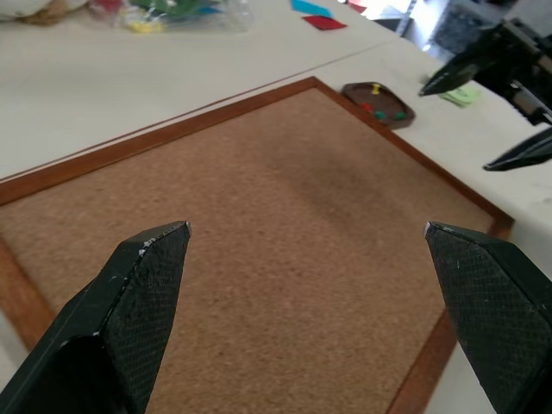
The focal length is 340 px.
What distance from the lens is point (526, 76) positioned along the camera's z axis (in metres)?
0.251

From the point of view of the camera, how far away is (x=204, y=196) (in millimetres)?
267

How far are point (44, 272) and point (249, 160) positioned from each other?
17.6 cm

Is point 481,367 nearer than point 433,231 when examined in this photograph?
Yes

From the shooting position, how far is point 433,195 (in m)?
0.349

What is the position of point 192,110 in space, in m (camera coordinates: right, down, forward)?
(-0.078, -0.091, 0.320)

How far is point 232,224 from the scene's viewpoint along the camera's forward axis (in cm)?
25.6

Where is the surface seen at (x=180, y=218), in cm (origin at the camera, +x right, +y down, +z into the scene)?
(-6.9, 0.8, 24.7)

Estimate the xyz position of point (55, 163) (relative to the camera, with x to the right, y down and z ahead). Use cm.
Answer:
(-15.7, -3.1, 24.1)

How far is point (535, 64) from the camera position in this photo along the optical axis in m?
0.246

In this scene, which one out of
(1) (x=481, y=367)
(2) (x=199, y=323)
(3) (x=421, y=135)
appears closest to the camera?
(1) (x=481, y=367)

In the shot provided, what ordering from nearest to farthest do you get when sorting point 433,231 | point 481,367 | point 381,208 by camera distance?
point 481,367 < point 433,231 < point 381,208

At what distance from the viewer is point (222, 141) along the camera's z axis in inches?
12.34

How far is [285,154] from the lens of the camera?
0.326m

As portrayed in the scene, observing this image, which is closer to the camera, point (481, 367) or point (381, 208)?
point (481, 367)

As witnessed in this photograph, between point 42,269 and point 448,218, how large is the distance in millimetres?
331

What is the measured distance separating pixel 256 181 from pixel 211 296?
0.112m

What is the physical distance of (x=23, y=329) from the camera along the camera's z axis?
0.171m

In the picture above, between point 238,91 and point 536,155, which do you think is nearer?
point 536,155

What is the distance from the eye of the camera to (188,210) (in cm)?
25.3

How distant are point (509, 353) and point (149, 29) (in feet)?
1.491

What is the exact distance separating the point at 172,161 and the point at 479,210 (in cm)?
31.0

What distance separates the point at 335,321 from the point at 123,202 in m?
0.169
